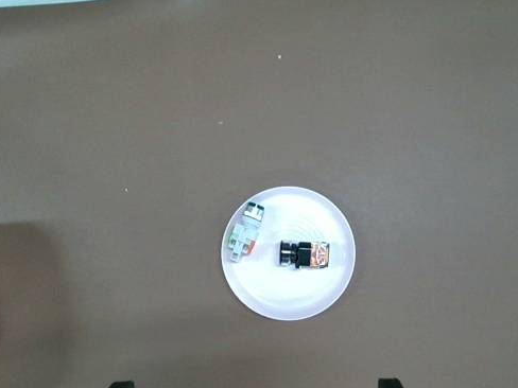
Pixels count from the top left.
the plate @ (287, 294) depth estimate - 58 centimeters
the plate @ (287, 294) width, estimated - 18 centimeters
